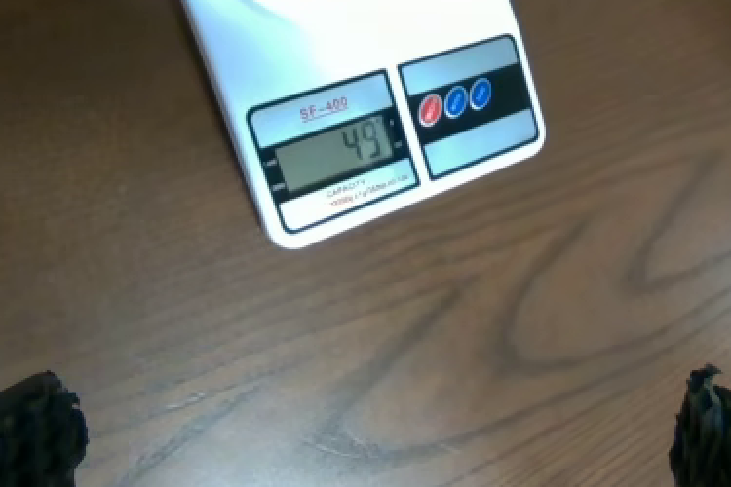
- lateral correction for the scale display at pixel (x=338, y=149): left
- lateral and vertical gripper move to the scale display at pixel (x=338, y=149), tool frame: left 0.020 m; down 0.032 m
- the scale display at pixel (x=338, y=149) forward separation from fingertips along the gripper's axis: 0.190 m
